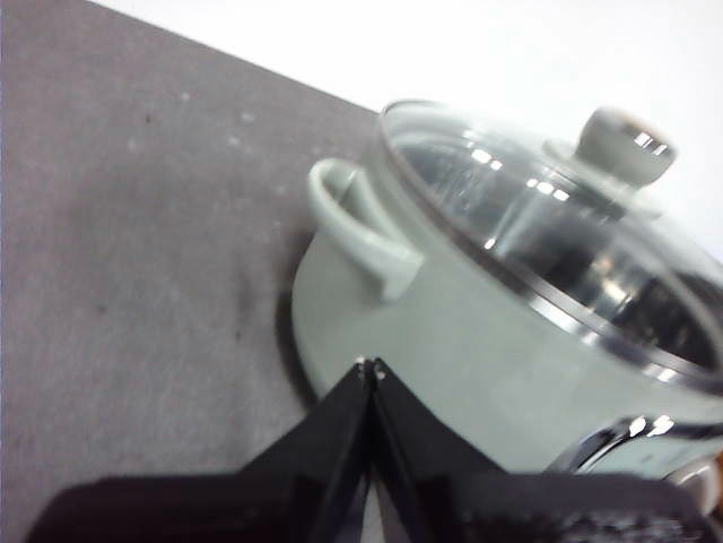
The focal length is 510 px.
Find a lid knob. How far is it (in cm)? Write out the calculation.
Pixel: (616, 144)
Edge pixels: (584, 127), (664, 170)
Apparent span = √((664 - 584)² + (170 - 127)²) = 91 px
Physical span ≈ 4.5 cm
Depth = focal length · physical span / apparent span = 510 · 4.5 / 91 = 25.2 cm
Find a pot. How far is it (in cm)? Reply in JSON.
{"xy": [495, 259], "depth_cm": 19.6}
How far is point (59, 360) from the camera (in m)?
0.24
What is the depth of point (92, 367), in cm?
24.7
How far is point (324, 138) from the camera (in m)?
0.62
